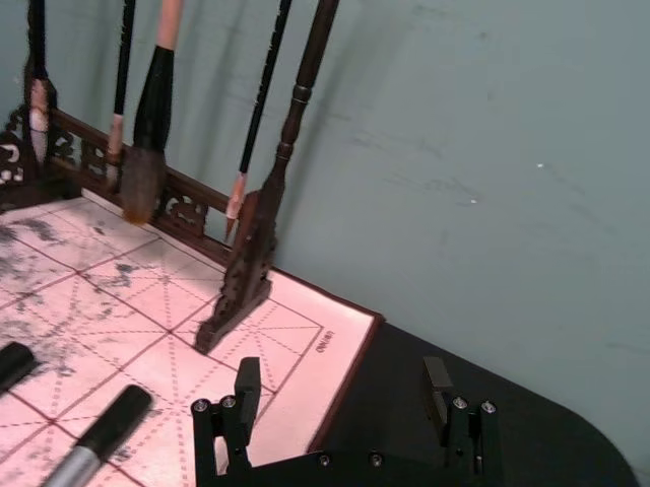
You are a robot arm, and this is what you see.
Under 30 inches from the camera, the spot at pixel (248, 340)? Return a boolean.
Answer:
true
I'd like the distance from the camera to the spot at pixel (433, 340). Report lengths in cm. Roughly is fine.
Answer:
44 centimeters
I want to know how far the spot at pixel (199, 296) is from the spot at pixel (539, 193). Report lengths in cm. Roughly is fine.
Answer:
33 centimeters
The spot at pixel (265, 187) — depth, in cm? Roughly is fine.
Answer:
30 centimeters
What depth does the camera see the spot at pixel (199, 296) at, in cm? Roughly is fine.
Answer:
37 centimeters
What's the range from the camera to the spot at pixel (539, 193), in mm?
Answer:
360 millimeters
